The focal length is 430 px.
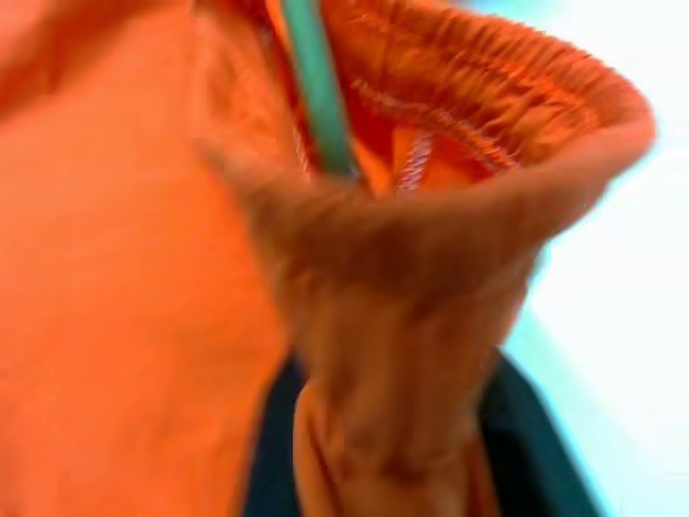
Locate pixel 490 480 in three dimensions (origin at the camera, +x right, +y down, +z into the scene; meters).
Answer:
(0.022, 0.033, 0.062)

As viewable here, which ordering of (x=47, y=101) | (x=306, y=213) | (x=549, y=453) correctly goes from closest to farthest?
(x=549, y=453) → (x=306, y=213) → (x=47, y=101)

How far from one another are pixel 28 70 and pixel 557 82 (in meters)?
0.169

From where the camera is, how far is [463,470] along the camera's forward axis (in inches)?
2.45

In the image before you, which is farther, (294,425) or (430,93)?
(430,93)

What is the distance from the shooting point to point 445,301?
0.079 meters

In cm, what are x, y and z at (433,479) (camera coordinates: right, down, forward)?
(1.4, 3.2, 6.1)

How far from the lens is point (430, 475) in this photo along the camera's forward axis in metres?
0.061

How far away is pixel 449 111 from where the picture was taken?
0.088 meters

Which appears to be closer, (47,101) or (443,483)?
(443,483)

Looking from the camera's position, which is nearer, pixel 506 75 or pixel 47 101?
pixel 506 75

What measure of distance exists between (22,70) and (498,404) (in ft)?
0.600

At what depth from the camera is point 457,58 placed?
0.270 feet

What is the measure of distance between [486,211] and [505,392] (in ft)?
0.104

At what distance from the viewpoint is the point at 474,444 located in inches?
2.53

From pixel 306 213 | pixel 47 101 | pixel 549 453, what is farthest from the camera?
pixel 47 101

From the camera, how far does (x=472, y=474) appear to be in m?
0.062

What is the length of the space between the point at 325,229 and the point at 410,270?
1.7cm

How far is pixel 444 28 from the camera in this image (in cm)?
8.2

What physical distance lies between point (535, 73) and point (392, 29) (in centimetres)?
3.0

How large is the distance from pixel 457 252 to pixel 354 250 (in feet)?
0.061

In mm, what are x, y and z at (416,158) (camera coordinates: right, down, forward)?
(17, -23, 96)

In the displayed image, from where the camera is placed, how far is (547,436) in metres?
0.062
